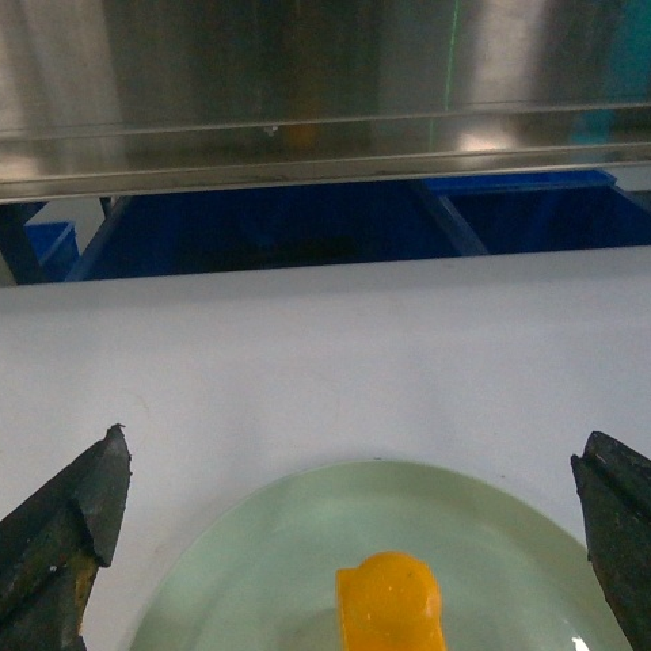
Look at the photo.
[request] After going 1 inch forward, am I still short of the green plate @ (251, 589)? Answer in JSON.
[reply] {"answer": true}
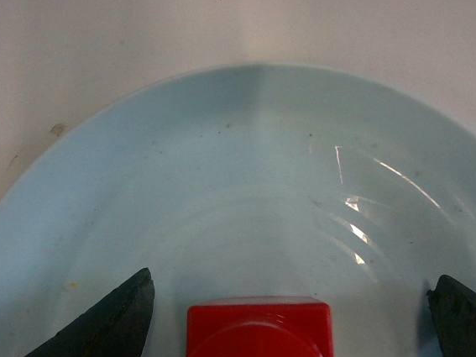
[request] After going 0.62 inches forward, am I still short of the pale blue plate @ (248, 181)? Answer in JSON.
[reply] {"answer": true}
